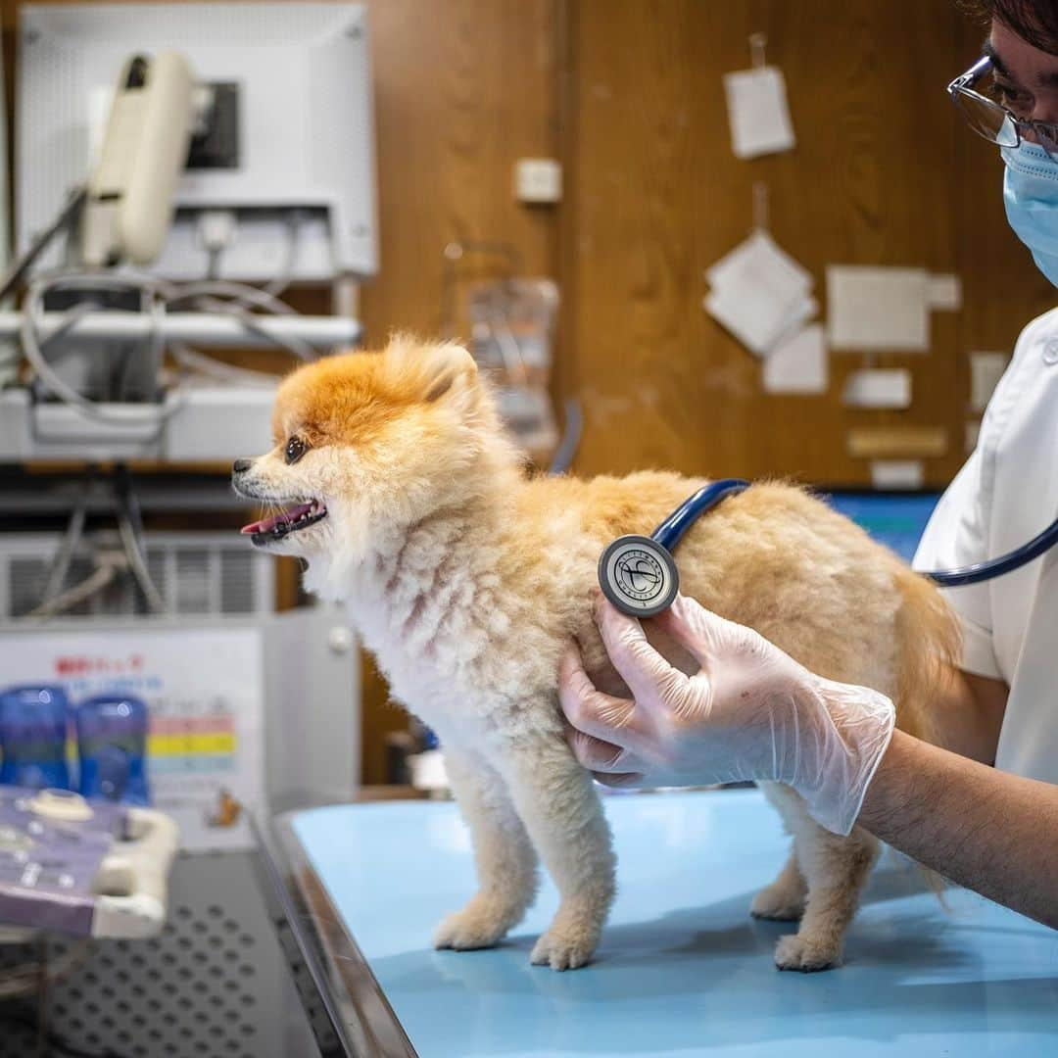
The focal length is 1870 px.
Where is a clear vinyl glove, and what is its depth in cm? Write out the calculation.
Location: (724, 716)
Endpoints: (562, 675), (883, 751)
Size in pixels = sqrt((883 - 562)**2 + (751 - 675)**2) = 330 px
Real size ~ 17.6 cm
Distance from the camera = focal length * real size / size in pixels = 1870 * 17.6 / 330 = 99.7 cm
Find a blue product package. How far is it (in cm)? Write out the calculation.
Location: (114, 748)
Endpoints: (107, 695), (120, 801)
Size in pixels = sqrt((120 - 107)**2 + (801 - 695)**2) = 107 px
Real size ~ 8.5 cm
Distance from the camera = focal length * real size / size in pixels = 1870 * 8.5 / 107 = 148.6 cm
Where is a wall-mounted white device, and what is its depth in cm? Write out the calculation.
Location: (140, 161)
Endpoints: (113, 263), (168, 53)
Size in pixels = sqrt((168 - 113)**2 + (263 - 53)**2) = 217 px
Real size ~ 20.6 cm
Distance from the camera = focal length * real size / size in pixels = 1870 * 20.6 / 217 = 177.5 cm
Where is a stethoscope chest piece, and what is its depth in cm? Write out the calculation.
Location: (638, 576)
Endpoints: (610, 544), (666, 608)
Size in pixels = sqrt((666 - 610)**2 + (608 - 544)**2) = 85 px
Real size ~ 4.6 cm
Distance from the camera = focal length * real size / size in pixels = 1870 * 4.6 / 85 = 101.2 cm
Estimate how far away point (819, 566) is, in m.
1.046
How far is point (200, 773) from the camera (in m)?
1.562
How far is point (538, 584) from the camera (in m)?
1.040
